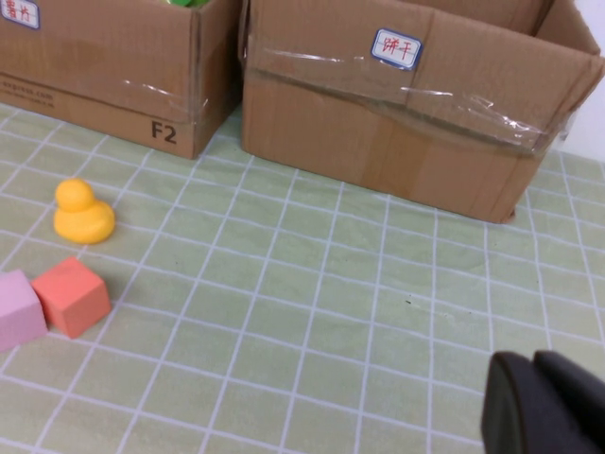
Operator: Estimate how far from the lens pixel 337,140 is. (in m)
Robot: 0.543 m
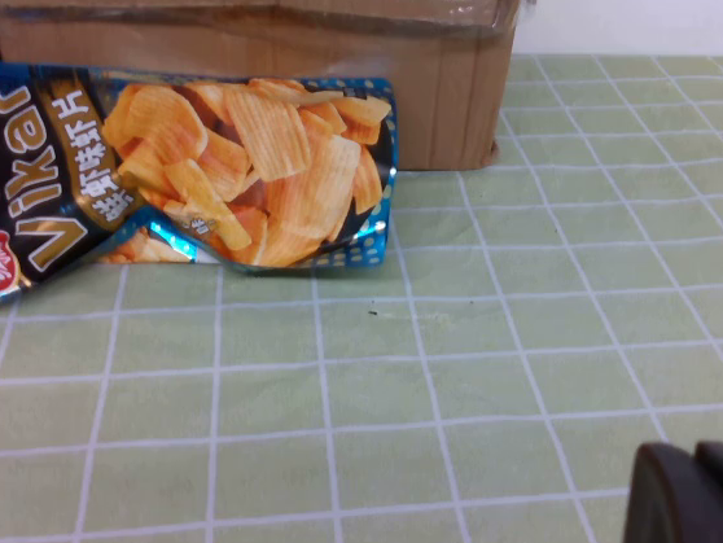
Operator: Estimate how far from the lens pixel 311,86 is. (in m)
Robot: 0.435 m
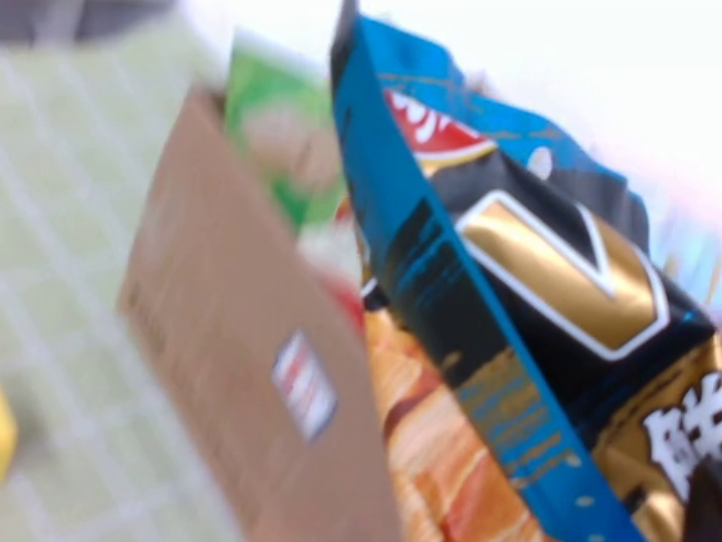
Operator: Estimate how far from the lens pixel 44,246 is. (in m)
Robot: 0.484 m
